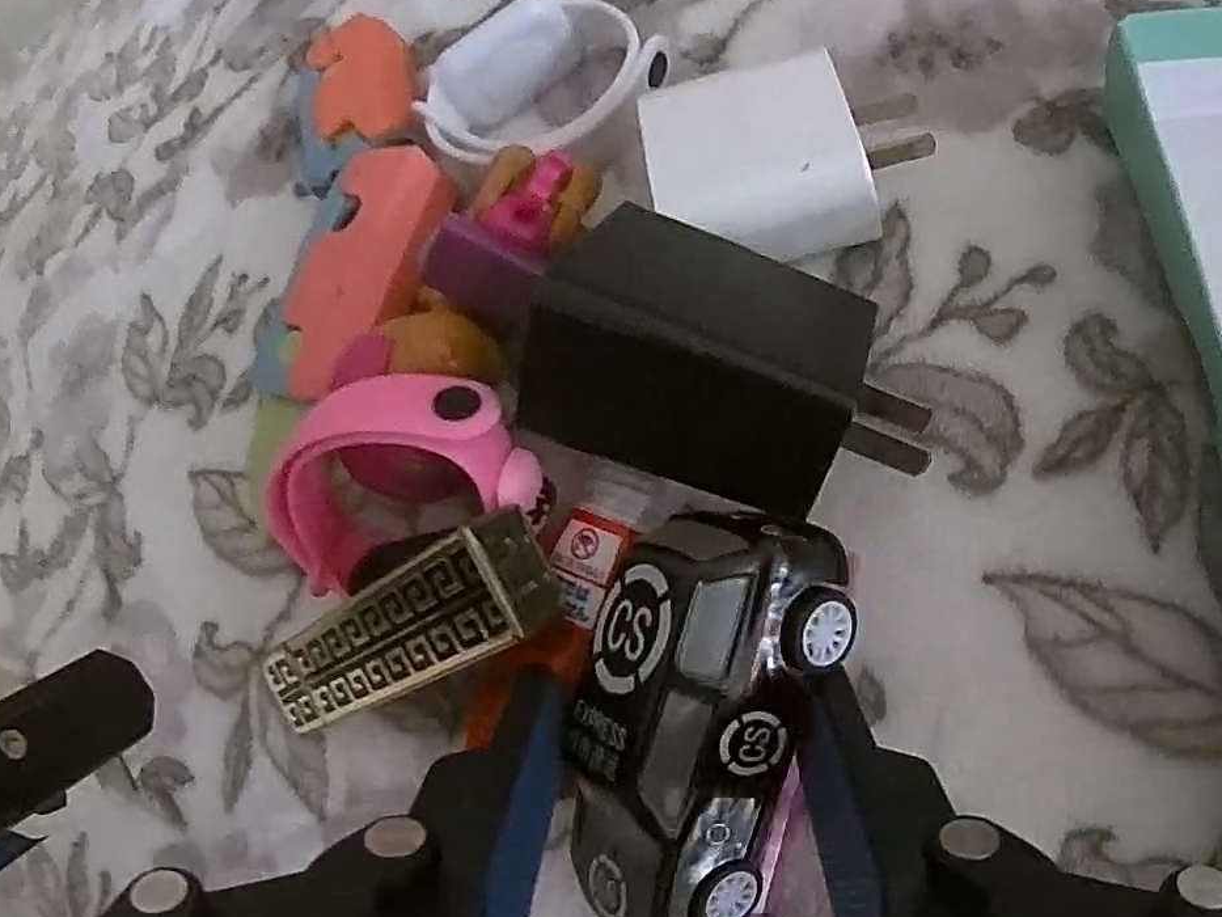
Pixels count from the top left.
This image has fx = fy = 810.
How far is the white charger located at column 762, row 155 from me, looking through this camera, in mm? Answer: Close to 143 mm.
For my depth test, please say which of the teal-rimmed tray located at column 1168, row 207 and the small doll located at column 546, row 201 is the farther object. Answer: That would be the small doll.
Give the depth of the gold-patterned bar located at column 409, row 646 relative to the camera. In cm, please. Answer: The gold-patterned bar located at column 409, row 646 sits about 13.4 cm away.
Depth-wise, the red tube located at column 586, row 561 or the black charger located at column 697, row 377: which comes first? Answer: The black charger is nearer.
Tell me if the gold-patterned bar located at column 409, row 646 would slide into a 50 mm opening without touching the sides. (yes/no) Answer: yes
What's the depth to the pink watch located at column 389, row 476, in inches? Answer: It's 6.0 in away.
